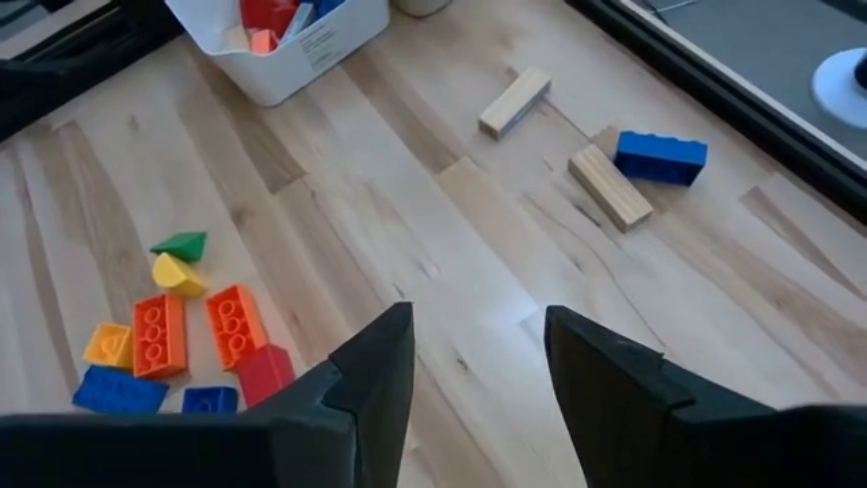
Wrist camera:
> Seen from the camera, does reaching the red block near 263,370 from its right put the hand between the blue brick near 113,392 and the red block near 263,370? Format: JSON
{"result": "no"}
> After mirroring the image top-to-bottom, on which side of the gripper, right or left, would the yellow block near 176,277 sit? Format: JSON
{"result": "left"}
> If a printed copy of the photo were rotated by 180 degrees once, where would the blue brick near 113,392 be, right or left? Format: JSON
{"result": "right"}
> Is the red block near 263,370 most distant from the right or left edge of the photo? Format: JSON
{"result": "right"}
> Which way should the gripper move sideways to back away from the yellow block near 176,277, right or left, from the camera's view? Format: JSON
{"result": "right"}
